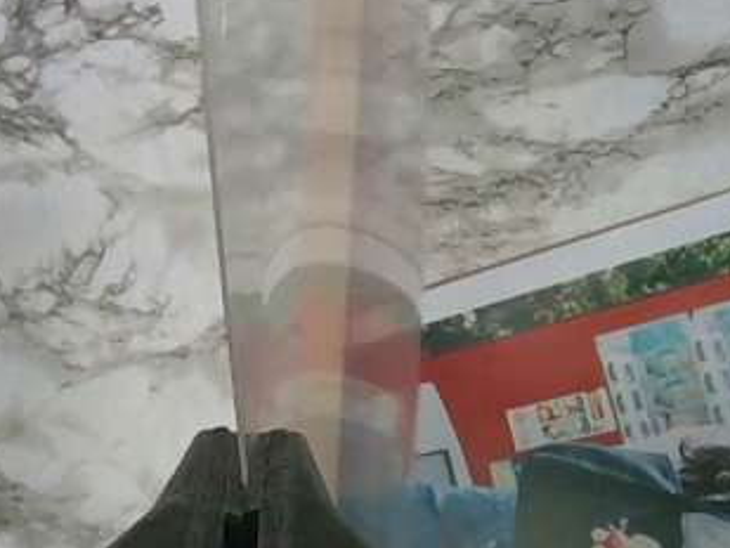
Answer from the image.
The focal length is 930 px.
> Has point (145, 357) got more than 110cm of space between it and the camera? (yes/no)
no
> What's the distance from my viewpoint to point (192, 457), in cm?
12.5cm from the camera.
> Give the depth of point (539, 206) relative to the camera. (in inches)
Depth: 15.8in.
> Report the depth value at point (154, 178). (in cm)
Around 50.2cm.
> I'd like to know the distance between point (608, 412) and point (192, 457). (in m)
Approximately 0.282m.
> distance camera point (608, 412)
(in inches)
About 14.9in from the camera.
